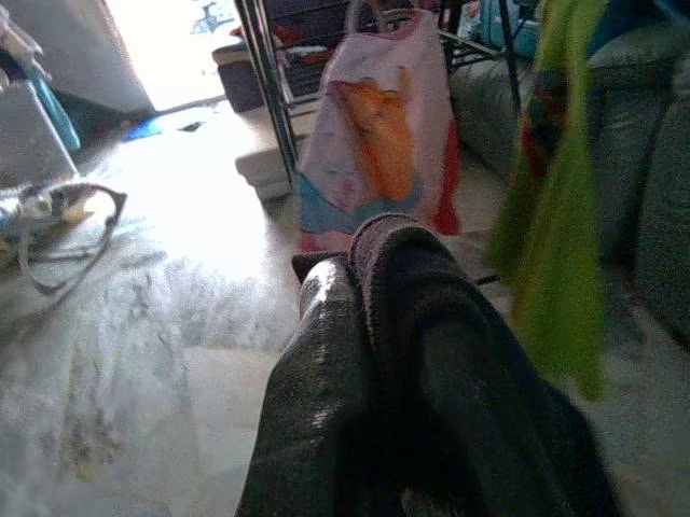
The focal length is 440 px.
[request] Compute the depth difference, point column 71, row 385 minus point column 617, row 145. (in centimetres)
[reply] ~15.7 centimeters.
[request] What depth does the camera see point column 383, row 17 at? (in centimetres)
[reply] ~44.4 centimeters.
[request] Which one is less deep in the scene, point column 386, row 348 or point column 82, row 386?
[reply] Point column 386, row 348.
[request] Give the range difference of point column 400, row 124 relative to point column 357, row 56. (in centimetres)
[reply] ~7.2 centimeters.
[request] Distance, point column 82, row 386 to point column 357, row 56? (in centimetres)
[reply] ~104.0 centimeters.
